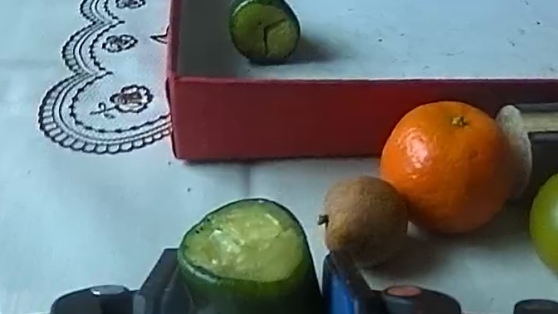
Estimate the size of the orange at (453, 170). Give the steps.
True size ~ 4.2 cm
Opposite edges: (409, 111), (489, 218)
Apparent size = sqrt((489 - 409)**2 + (218 - 111)**2) = 134 px
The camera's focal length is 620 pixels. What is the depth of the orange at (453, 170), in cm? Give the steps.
Distance from the camera = focal length * true size / apparent size = 620 * 4.2 / 134 = 19.4 cm
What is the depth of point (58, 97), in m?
0.254
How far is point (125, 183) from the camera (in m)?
0.209
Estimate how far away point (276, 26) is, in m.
0.267
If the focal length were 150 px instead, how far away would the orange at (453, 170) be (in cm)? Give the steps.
Distance from the camera = focal length * true size / apparent size = 150 * 4.2 / 134 = 4.7 cm
